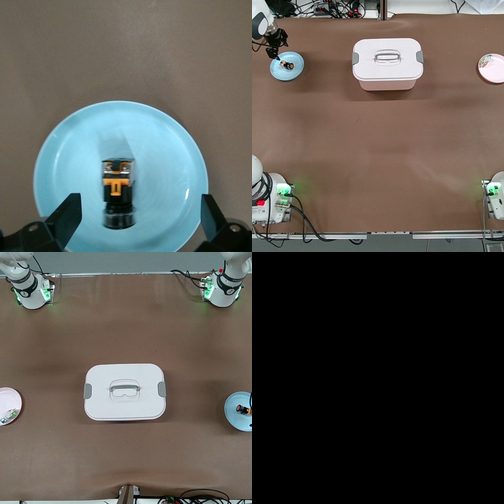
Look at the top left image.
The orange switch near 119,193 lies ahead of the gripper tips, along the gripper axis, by 1.4 in.
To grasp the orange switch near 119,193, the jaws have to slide left.
